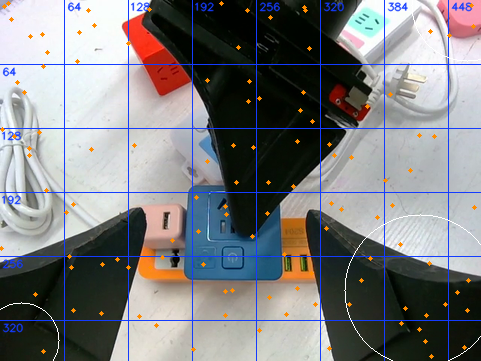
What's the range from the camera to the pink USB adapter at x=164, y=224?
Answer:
The depth is 0.205 m.
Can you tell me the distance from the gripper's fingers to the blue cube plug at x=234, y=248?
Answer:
Around 0.037 m to the blue cube plug at x=234, y=248.
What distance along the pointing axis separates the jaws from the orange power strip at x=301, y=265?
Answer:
I'd say 0.010 m.
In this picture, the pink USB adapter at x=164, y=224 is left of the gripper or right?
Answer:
Confirmed: left.
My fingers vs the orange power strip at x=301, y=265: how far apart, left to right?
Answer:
Probably 0.054 m to the right.
